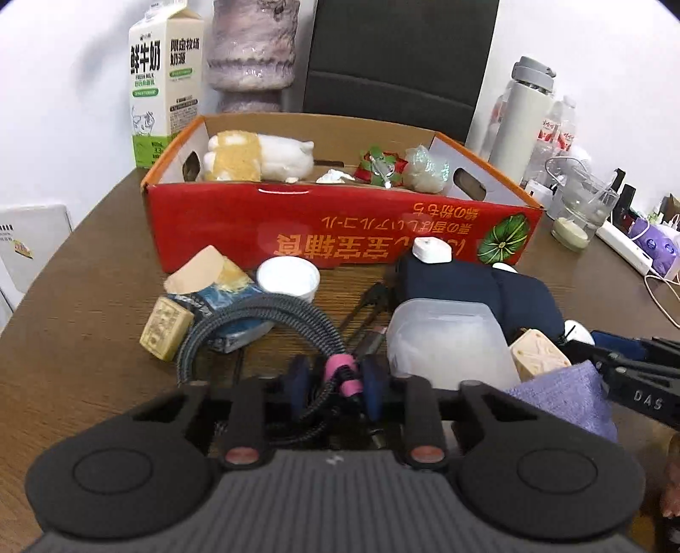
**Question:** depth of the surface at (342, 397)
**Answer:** 12.0 centimeters

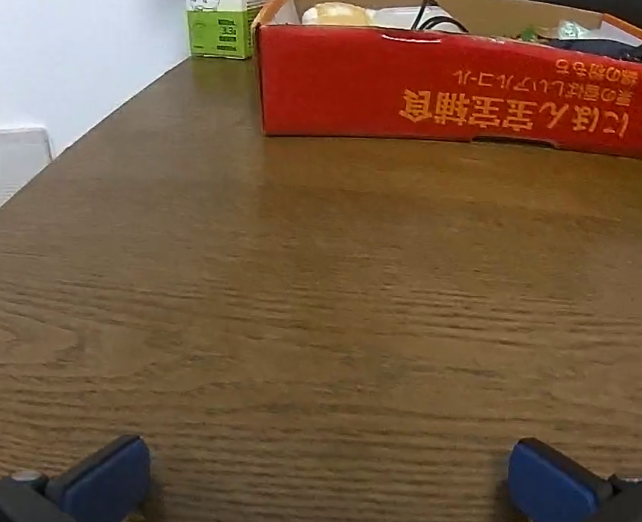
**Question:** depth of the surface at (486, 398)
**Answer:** 17.5 centimeters

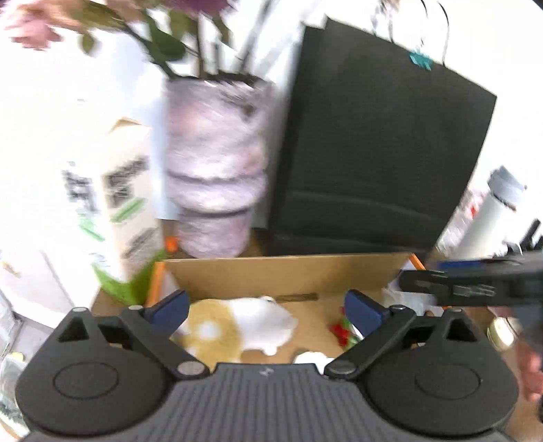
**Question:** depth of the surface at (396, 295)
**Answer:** 28.2 centimeters

